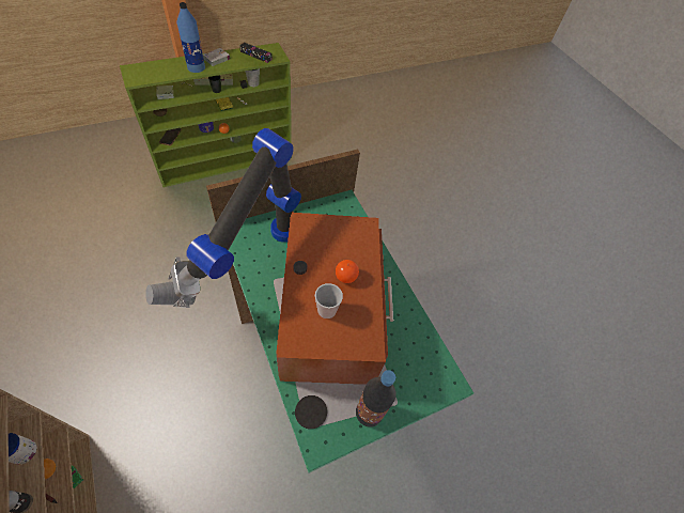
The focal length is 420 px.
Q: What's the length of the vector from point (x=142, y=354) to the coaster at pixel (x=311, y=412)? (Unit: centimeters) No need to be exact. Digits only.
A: 122
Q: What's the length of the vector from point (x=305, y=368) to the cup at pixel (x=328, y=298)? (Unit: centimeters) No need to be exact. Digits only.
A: 19
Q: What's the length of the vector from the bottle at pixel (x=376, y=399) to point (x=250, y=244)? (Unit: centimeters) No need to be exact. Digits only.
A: 72
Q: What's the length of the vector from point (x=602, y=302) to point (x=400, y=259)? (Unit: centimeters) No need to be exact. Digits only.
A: 117
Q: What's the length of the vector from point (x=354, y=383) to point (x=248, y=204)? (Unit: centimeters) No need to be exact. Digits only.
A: 58
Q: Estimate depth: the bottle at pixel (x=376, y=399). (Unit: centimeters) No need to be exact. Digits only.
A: 97
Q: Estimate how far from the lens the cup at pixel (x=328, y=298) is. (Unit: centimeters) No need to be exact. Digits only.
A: 111
